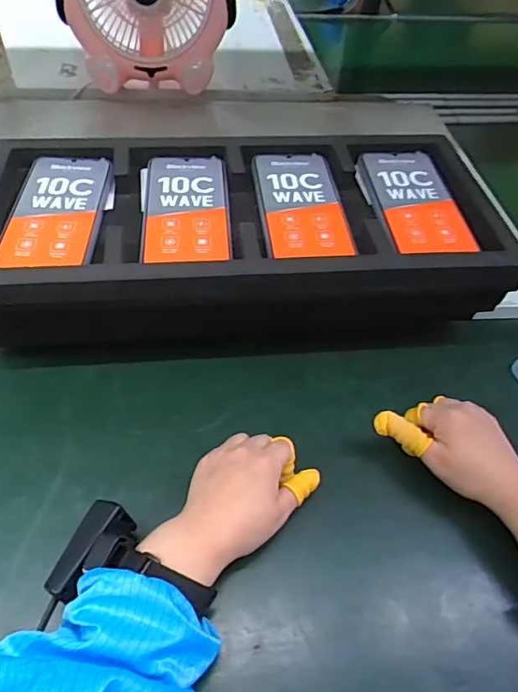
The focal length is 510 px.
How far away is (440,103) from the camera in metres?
0.87

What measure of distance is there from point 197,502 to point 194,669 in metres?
0.10

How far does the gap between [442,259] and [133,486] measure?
1.077ft

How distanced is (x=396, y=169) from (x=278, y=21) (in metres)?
0.70

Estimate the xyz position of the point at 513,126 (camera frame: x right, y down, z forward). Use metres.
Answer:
(0.410, -0.354, 0.855)

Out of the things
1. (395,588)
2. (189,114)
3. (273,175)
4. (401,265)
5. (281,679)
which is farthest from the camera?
(189,114)

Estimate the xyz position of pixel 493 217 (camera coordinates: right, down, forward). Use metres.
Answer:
(0.215, -0.118, 0.483)

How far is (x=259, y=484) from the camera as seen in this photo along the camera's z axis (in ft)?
1.22

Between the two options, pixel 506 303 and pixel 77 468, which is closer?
pixel 77 468

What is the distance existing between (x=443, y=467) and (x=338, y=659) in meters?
0.17

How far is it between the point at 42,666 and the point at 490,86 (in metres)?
1.07

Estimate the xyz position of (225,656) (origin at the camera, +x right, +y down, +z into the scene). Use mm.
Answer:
(-24, 220, 352)

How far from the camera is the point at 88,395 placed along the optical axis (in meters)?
0.47

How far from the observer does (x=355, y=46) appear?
4.049 feet

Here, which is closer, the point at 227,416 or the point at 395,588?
the point at 395,588

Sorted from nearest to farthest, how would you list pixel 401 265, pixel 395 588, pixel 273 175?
pixel 395 588 < pixel 401 265 < pixel 273 175

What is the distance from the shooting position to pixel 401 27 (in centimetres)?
190.7

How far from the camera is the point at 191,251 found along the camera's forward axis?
0.44m

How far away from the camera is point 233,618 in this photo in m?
0.36

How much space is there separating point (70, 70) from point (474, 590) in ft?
3.04

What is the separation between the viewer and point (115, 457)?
43.2 cm

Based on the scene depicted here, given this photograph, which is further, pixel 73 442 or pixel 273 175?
pixel 273 175

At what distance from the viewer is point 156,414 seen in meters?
0.46
